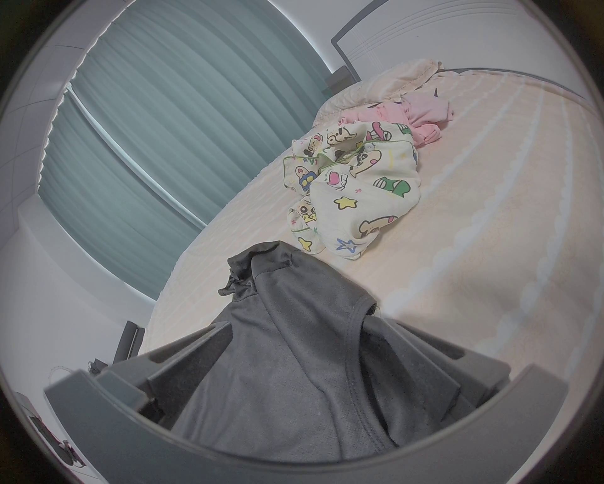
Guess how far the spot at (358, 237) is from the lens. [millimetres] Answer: 154 mm
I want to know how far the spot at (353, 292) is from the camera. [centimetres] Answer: 13.5 cm
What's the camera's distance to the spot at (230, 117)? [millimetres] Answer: 1039 mm
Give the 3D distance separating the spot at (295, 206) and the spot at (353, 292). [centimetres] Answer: 13.0 cm
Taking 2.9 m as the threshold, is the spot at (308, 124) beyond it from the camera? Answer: No
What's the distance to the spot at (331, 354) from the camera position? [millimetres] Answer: 119 mm
